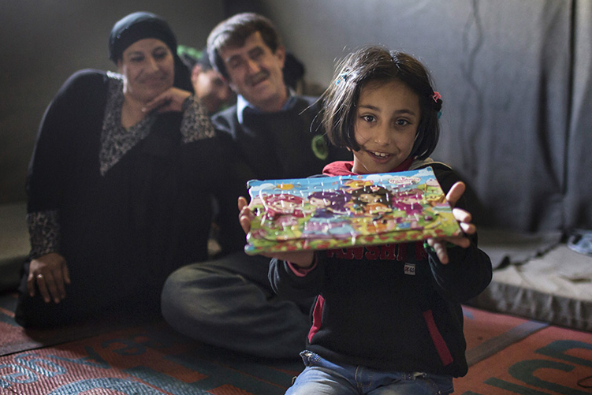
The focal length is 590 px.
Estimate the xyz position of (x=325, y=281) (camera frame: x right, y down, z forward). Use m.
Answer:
(0.06, 0.18, 1.23)

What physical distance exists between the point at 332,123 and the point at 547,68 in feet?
6.41

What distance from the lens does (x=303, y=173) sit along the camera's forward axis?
2100 millimetres

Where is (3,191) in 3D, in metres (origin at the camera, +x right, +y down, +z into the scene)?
(-1.61, -0.03, 3.27)

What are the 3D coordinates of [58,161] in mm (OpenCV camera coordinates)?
(-854, -131, 2132)

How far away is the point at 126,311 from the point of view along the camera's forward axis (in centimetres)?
231

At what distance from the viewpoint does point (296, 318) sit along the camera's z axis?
6.33 feet

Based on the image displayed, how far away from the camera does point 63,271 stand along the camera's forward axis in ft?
6.93

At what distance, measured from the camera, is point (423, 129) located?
4.11 ft

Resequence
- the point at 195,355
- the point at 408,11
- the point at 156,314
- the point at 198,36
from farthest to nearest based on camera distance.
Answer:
the point at 198,36, the point at 408,11, the point at 156,314, the point at 195,355

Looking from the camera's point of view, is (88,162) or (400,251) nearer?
(400,251)

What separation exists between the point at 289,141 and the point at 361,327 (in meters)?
1.07

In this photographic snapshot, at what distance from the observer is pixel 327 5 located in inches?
146

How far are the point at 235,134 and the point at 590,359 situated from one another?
1460 millimetres

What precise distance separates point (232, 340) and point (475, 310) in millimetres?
1097

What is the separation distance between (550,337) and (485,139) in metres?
1.25

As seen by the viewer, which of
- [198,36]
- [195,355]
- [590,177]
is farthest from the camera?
[198,36]

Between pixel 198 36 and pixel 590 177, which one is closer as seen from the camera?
pixel 590 177

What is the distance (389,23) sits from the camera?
3.38 meters

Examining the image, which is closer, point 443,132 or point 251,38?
point 251,38

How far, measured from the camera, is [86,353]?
1927 mm

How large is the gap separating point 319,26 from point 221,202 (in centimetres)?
192

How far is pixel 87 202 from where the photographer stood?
2166 millimetres
